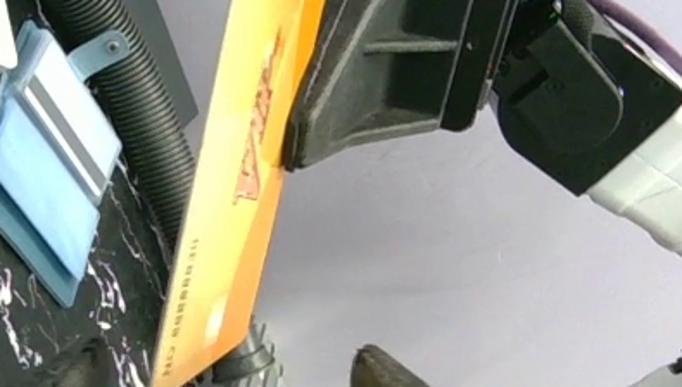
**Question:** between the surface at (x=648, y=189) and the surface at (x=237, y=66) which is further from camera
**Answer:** The surface at (x=648, y=189).

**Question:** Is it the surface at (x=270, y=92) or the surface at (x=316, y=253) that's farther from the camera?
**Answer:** The surface at (x=316, y=253).

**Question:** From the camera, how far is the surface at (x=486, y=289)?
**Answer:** 0.766 m.

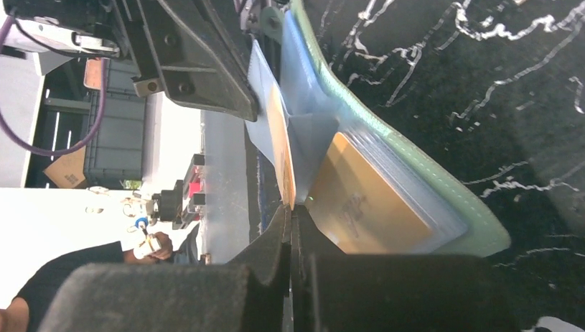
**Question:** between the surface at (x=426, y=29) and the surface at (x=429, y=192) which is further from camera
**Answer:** The surface at (x=426, y=29).

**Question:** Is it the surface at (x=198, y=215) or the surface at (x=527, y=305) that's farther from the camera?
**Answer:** The surface at (x=198, y=215).

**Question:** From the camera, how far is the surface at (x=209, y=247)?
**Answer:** 0.728 m.

